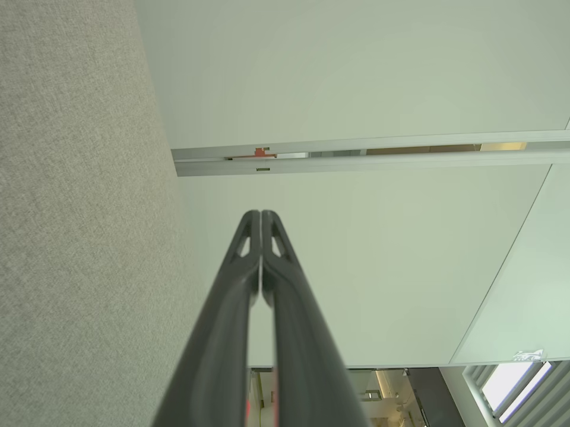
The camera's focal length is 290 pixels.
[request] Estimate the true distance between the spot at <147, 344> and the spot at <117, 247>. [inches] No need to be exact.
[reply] 5 inches
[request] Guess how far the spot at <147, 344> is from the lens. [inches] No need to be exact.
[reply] 12 inches
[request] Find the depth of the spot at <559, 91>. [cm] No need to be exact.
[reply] 69 centimeters
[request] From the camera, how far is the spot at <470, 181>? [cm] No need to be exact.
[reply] 81 centimeters
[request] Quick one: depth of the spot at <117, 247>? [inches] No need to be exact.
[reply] 10 inches
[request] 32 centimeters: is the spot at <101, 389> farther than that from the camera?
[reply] No
